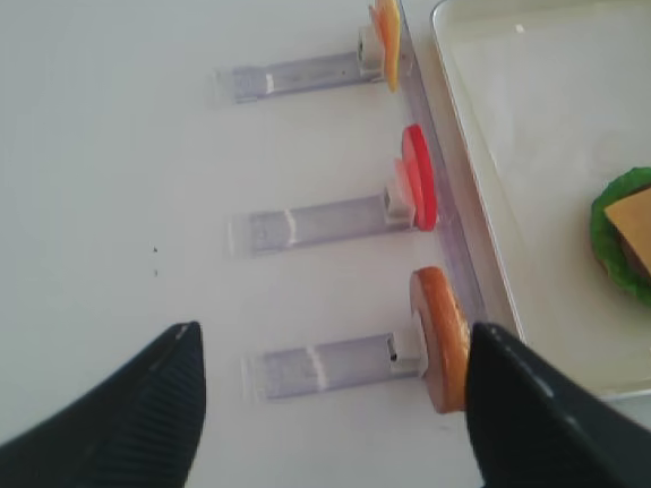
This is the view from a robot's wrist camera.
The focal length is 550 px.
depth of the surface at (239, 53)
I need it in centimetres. 51.5 centimetres
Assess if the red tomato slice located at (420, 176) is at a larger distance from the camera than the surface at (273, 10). Nope
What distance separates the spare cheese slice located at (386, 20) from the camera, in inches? 17.1 inches
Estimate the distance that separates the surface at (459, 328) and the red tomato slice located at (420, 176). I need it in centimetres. 11.6 centimetres
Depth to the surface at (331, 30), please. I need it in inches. 20.5 inches
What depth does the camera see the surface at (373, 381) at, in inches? 15.9 inches
